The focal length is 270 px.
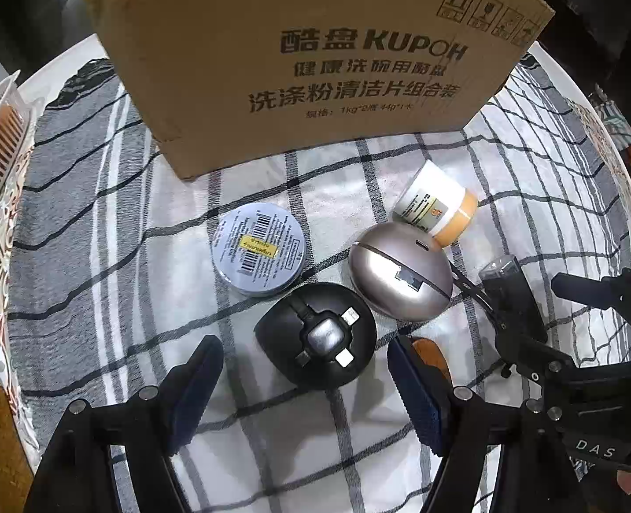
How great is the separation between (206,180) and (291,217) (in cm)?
6.6

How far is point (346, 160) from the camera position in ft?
0.574

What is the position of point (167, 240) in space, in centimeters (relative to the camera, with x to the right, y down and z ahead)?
(-8.8, -1.0, 14.5)

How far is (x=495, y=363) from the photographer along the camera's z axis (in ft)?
0.491

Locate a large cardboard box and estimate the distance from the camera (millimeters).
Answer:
(308, 58), 96 millimeters

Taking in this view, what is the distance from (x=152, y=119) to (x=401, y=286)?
14.5cm

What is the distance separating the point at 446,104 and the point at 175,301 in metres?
0.217

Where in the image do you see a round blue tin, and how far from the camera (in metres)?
[259,250], 0.135 metres

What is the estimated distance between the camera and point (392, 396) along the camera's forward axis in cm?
13.9

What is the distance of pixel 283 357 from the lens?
0.385 feet

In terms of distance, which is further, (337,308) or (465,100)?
(465,100)

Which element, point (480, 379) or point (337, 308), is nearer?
point (337, 308)

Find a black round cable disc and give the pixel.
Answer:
(315,336)

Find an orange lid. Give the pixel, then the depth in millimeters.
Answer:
[459, 219], 133 millimeters

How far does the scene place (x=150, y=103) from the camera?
87 millimetres

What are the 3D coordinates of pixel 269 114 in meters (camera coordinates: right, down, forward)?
(-0.023, -0.075, 0.126)

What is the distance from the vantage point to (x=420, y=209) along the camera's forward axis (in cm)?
14.1

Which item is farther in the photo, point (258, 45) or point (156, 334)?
point (156, 334)

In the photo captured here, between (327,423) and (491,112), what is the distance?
0.323 metres

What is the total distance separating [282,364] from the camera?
0.383 ft

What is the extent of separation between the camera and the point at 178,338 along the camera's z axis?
13.4cm
